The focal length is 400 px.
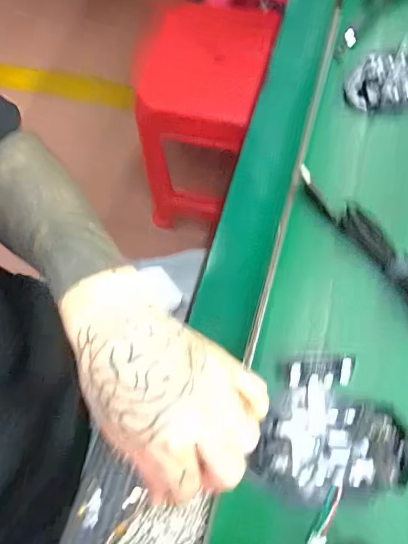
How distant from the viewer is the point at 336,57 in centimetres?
39.4

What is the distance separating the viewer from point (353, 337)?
1.140ft

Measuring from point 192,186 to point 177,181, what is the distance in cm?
3.9

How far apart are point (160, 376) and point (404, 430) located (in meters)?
0.18

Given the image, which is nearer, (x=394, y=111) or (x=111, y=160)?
(x=394, y=111)

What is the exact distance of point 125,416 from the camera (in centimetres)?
21.4

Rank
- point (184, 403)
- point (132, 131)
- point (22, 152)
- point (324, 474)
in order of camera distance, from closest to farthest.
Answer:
1. point (184, 403)
2. point (324, 474)
3. point (22, 152)
4. point (132, 131)

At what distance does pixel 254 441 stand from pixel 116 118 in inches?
50.75

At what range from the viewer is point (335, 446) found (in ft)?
0.93

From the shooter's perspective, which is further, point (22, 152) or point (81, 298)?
point (22, 152)

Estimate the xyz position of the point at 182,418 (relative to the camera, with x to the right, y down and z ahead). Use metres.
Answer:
(-0.011, 0.075, 0.210)

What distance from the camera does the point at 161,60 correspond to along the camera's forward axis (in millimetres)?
1836

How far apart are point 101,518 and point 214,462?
111 millimetres

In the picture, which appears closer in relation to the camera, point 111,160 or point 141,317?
point 141,317

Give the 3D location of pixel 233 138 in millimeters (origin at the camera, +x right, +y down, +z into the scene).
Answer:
(58, -263, 755)

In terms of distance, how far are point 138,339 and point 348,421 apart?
0.553ft

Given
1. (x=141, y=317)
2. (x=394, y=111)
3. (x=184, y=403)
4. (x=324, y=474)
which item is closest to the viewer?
(x=184, y=403)

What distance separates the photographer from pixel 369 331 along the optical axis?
340 mm

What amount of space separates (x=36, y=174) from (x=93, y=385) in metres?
0.17

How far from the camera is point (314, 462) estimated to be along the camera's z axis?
0.28 meters

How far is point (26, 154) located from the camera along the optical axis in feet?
1.01

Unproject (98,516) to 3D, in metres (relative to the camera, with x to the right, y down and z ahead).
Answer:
(-0.069, 0.162, 0.278)

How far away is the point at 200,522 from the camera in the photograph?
270 mm
